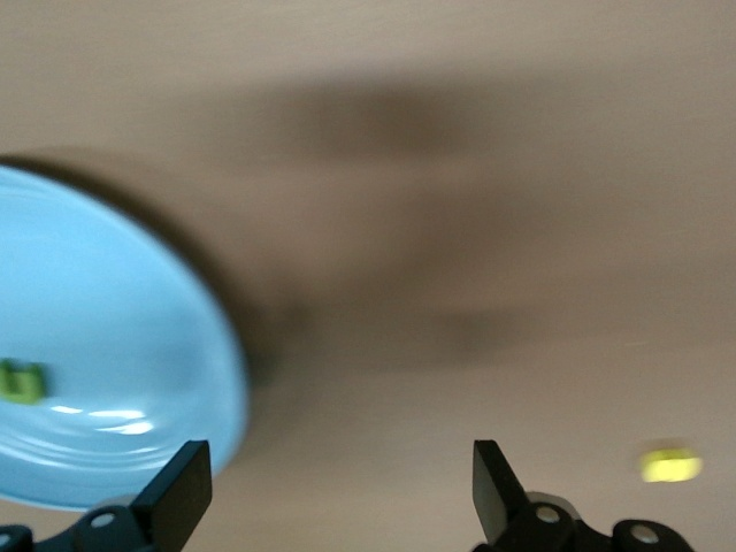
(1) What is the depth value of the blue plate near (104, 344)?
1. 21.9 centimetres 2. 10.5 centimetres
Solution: 1
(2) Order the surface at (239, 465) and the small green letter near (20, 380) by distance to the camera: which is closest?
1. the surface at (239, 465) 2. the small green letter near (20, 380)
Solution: 2
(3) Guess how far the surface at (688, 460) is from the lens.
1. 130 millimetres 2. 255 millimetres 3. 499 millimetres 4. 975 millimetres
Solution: 2
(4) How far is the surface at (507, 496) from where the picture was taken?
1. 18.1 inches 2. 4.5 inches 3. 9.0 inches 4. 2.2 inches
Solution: 2
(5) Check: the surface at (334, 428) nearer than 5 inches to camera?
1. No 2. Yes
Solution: 1
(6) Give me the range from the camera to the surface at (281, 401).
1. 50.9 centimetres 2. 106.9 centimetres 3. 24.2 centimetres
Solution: 3
